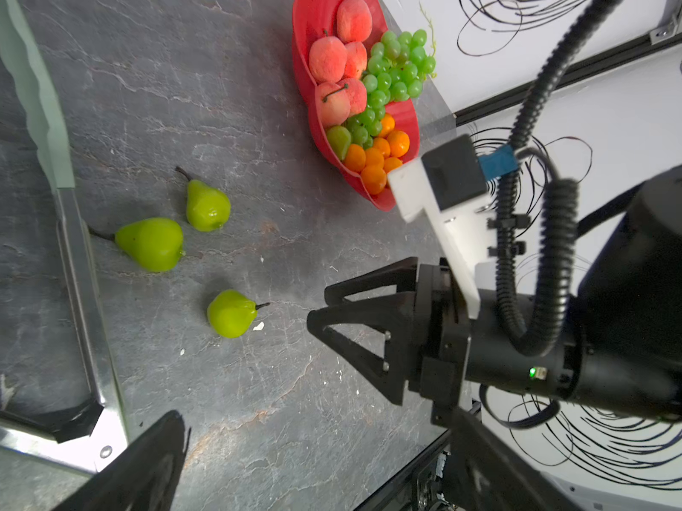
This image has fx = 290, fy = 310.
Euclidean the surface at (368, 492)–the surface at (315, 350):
188mm
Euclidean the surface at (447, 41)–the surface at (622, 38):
355mm
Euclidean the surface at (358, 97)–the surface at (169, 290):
276mm
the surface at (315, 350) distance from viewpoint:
289mm
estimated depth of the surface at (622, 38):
650mm
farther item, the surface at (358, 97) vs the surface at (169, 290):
the surface at (358, 97)
